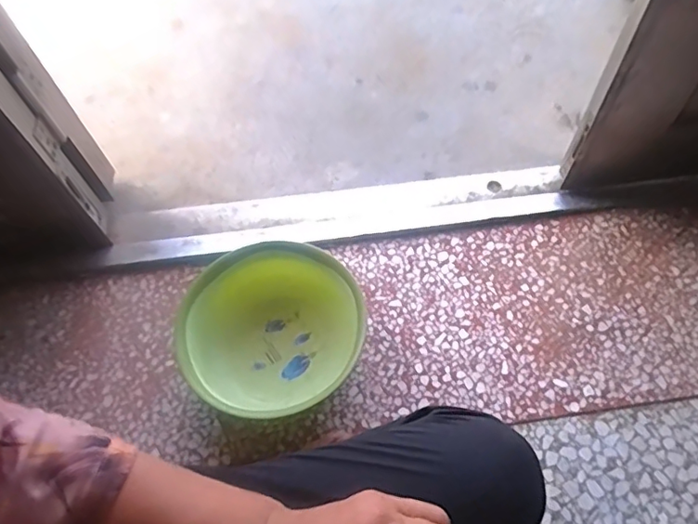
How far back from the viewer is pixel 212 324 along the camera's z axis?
88.2 cm

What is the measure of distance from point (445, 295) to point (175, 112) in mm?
653

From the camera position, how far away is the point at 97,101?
1150mm

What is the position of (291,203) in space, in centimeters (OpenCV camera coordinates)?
(-10.1, -10.6, 101.0)

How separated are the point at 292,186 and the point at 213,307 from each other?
0.288 meters

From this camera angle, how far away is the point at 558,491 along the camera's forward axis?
75.8 centimetres

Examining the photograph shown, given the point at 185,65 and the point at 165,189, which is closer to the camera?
the point at 165,189

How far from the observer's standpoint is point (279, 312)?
2.924 feet

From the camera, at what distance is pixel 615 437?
2.559 feet

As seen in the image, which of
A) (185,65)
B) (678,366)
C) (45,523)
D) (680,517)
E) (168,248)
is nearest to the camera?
(45,523)

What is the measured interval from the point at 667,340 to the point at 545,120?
0.488m

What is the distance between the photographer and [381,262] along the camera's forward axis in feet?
3.085

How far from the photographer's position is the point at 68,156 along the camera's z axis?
2.863 feet

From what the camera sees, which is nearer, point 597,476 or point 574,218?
point 597,476

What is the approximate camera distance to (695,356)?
2.719ft

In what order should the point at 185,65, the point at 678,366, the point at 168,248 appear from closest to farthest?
1. the point at 678,366
2. the point at 168,248
3. the point at 185,65

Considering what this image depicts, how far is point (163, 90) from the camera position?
1.185 meters

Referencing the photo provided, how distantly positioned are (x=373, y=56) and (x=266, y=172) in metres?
0.366

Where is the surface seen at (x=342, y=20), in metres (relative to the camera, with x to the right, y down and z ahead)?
(-0.015, -0.542, 1.260)

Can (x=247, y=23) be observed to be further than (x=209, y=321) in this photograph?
Yes

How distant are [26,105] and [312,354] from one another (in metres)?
0.526

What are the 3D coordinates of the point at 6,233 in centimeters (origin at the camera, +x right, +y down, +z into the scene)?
(-67.9, -5.6, 115.5)

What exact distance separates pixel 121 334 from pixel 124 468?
1.965 ft
